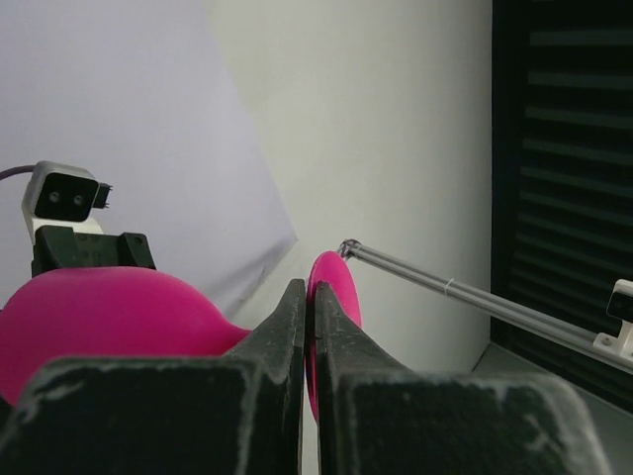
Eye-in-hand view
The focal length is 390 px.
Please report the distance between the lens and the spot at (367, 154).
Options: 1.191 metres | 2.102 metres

1.191 metres

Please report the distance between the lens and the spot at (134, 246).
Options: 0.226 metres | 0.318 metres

0.318 metres

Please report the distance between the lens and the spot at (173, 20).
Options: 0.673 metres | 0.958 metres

0.673 metres

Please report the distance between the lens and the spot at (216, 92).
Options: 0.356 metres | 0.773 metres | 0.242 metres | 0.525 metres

0.773 metres

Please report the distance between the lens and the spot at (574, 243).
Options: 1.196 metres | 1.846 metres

1.846 metres

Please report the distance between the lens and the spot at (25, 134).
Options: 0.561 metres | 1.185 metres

0.561 metres

